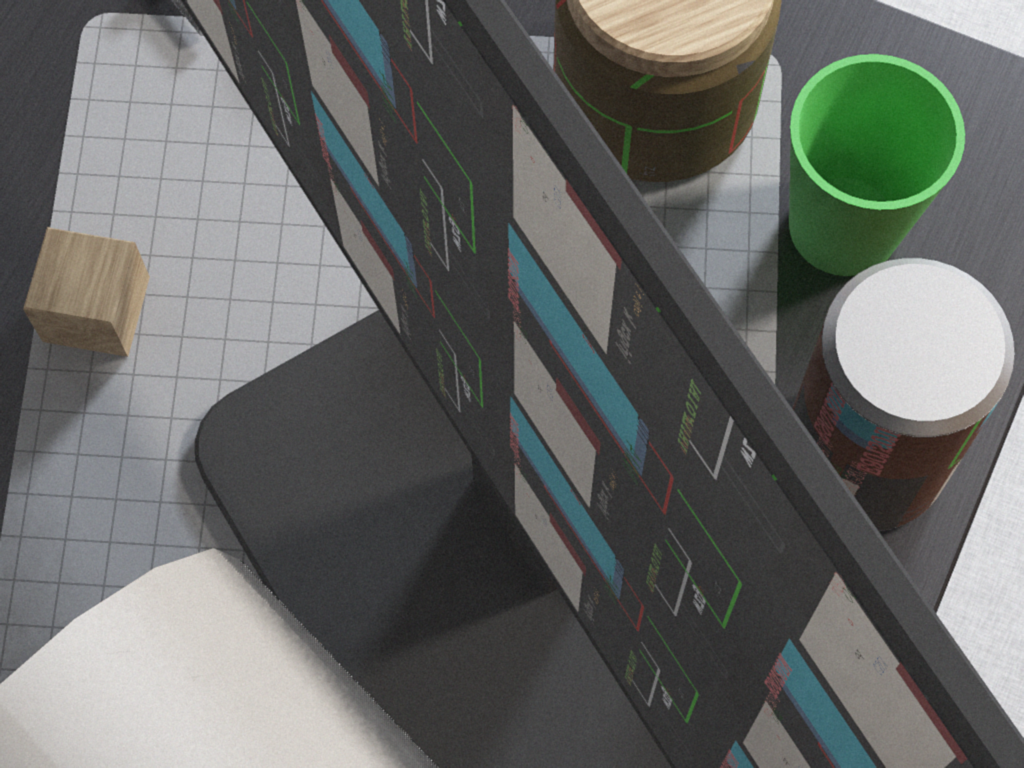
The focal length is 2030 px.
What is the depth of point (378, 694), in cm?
76.8
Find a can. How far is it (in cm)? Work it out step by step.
Pixel: (904, 382)
Opposite edges: (819, 336), (975, 436)
Size in pixels = sqrt((975 - 819)^2 + (436 - 336)^2) = 185 px
Actual size ≈ 6.4 cm
Depth = focal length * actual size / size in pixels = 2030 * 6.4 / 185 = 70.2 cm
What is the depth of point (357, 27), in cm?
51.2
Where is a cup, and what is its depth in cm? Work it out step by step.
Pixel: (868, 156)
Opposite edges: (793, 109), (924, 210)
Size in pixels = sqrt((924 - 793)^2 + (210 - 109)^2) = 165 px
Actual size ≈ 6.3 cm
Depth = focal length * actual size / size in pixels = 2030 * 6.3 / 165 = 77.5 cm
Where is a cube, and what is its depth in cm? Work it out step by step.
Pixel: (87, 291)
Opposite edges: (31, 281), (142, 301)
Size in pixels = sqrt((142 - 31)^2 + (301 - 281)^2) = 113 px
Actual size ≈ 4.7 cm
Depth = focal length * actual size / size in pixels = 2030 * 4.7 / 113 = 84.4 cm
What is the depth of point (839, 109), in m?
0.805
